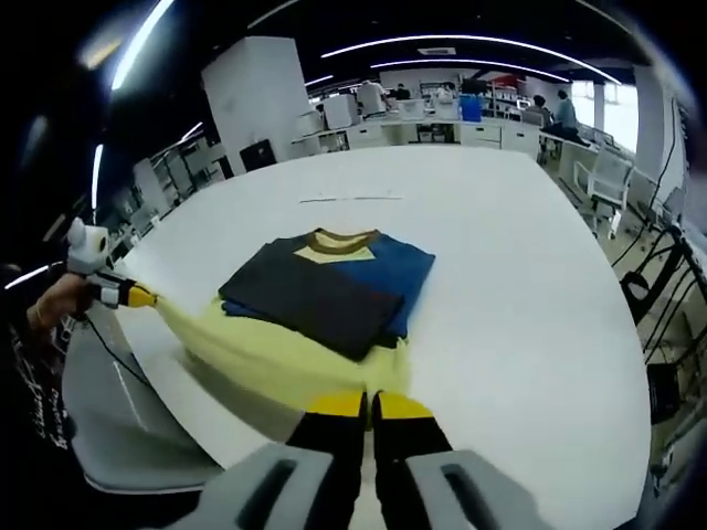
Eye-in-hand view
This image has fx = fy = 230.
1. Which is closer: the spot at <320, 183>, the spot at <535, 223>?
the spot at <535, 223>
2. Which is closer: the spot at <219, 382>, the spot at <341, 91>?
the spot at <219, 382>
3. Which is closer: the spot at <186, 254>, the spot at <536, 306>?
the spot at <536, 306>
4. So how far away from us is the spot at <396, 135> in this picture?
2323 mm
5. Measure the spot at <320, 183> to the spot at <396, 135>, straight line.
2231 mm
